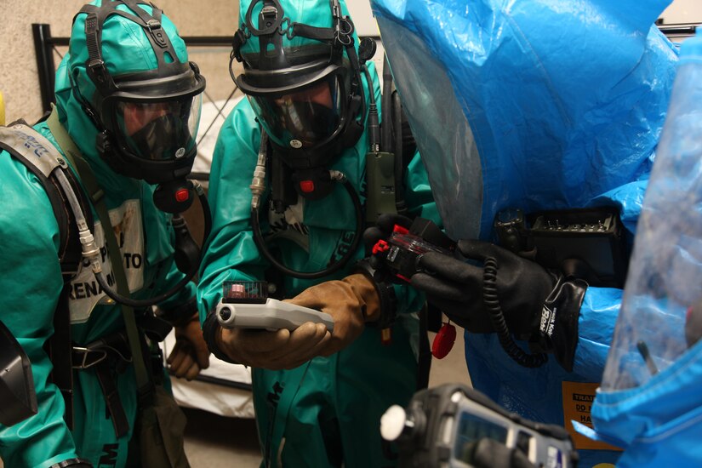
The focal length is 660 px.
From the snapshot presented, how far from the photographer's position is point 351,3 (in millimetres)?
2695

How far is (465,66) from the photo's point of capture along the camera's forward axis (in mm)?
979

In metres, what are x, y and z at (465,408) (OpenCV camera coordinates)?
(0.12, 0.18, 0.67)

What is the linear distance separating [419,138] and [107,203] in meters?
0.81

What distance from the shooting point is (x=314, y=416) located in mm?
1681

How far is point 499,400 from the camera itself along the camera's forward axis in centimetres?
132

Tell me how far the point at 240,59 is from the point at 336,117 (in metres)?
0.26

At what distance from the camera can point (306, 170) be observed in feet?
4.99

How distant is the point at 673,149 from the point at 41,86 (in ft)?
8.95

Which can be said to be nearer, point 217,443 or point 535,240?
point 535,240

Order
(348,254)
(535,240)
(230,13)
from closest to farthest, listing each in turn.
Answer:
(535,240), (348,254), (230,13)

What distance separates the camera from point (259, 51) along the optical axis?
1.42 metres

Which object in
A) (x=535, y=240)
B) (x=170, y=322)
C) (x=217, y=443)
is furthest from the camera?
(x=217, y=443)

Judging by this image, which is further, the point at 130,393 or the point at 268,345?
the point at 130,393

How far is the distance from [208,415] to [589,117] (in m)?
2.43

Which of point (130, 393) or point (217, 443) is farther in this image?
point (217, 443)

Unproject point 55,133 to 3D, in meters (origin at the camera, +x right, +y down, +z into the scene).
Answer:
(-0.68, -0.23, 1.52)

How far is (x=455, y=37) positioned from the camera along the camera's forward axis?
0.98 m

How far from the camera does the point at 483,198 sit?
3.66 ft

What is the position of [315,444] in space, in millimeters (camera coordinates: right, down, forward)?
(-92, 543, 1702)

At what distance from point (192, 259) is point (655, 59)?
122 centimetres

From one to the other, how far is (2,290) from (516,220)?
101cm

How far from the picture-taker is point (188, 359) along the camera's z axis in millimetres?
1933
